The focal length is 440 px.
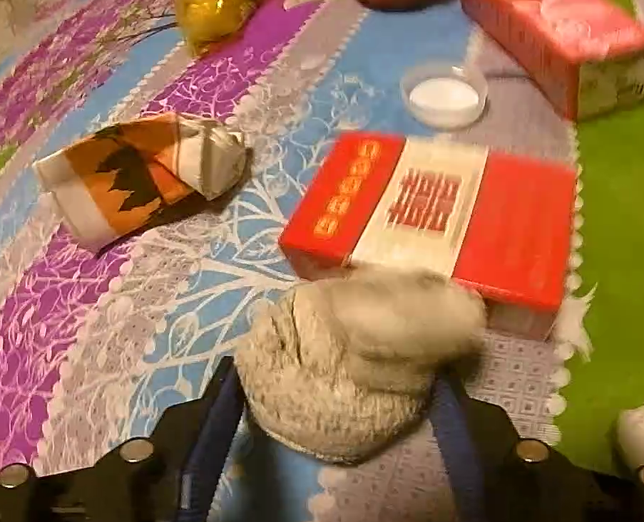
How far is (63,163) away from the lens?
0.541ft

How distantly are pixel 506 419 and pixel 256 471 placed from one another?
81 millimetres

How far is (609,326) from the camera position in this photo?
0.12 metres

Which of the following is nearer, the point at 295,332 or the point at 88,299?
the point at 295,332

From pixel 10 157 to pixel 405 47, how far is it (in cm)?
35.1

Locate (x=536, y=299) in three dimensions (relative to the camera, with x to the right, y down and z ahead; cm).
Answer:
(5.7, 1.0, 10.7)

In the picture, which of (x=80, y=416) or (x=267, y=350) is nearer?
(x=267, y=350)

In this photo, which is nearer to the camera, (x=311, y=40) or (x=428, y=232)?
(x=428, y=232)

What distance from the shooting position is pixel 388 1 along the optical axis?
24.2cm

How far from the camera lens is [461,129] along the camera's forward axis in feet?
0.61

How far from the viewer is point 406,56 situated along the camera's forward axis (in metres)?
0.23

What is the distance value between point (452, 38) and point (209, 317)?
7.92 inches

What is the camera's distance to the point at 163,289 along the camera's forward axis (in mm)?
178

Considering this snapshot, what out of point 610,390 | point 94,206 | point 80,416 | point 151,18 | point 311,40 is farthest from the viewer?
point 151,18

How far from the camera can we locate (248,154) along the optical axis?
212 mm

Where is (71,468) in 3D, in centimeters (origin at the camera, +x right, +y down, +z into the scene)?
(-10.3, 8.5, 14.3)

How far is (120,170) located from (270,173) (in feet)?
0.23

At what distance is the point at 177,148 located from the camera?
171 mm

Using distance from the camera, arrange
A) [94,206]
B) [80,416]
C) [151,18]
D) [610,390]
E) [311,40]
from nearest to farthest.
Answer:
[610,390], [80,416], [94,206], [311,40], [151,18]

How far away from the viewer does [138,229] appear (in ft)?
0.67

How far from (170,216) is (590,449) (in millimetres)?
197

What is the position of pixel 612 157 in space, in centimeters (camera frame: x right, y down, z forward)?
(12.4, -4.4, 15.3)

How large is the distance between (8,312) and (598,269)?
0.28m
